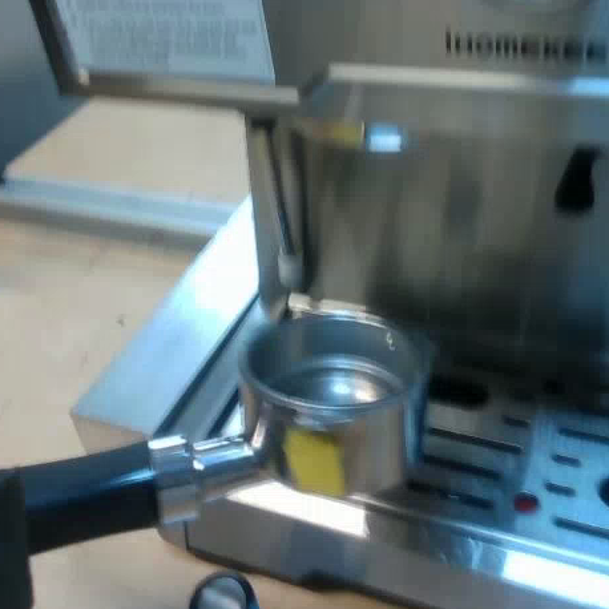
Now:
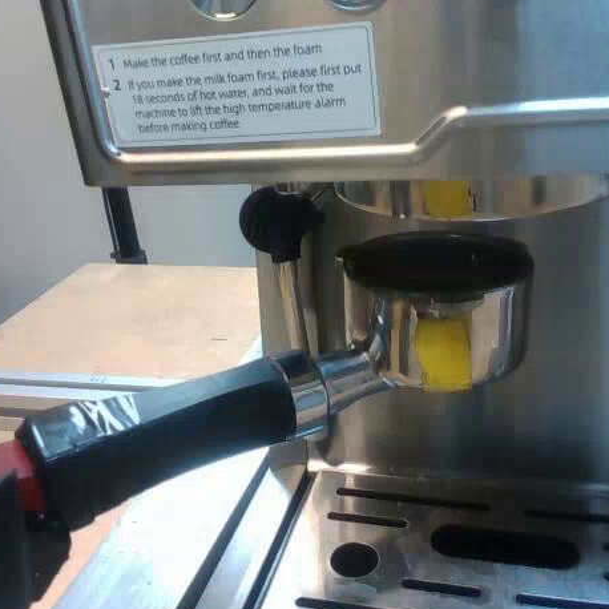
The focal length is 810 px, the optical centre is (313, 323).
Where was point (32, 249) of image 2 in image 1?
hidden
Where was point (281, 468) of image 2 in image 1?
[269, 300]
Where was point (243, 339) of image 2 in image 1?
hidden
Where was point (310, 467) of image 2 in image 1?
[290, 304]
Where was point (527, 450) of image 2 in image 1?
[467, 302]
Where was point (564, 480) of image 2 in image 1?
[497, 329]
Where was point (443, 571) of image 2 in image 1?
hidden
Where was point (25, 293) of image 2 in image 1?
hidden
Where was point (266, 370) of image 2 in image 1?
moved
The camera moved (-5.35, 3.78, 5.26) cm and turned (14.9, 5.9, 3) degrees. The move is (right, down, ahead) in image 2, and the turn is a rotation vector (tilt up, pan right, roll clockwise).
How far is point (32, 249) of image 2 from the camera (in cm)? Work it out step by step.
Match in image 1: hidden, so can't triangulate
Depth ~ 141.1 cm
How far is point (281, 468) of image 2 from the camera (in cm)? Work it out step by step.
Match in image 1: (269, 300)
Lens distortion: small
Corrected for the turn = (269, 300) rotated by (-14.9, -5.9, -3) degrees = (186, 520)
Shift in x = 186 - 281 = -95 px
Pixels from centre = 186 - 313 = -127 px
Depth = (focal length * move right - pixels from centre * move ahead) / shift = (810 * (-5.35) - (-127) * 5.26) / (-95) = (-4333.5 - (-668.02)) / (-95) = -3665.48 / (-95) = 38.6 cm
